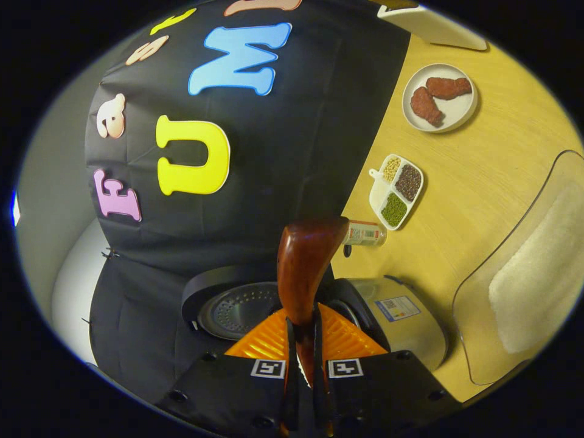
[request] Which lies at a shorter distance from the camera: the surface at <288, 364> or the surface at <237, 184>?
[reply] the surface at <288, 364>
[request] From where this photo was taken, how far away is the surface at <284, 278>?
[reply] 9.3cm
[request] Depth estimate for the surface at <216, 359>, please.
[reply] 5.8cm
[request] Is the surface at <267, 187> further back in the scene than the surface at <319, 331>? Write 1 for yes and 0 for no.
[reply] 1
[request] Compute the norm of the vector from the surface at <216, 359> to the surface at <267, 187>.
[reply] 66.1cm
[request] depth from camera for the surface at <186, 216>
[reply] 75.5cm
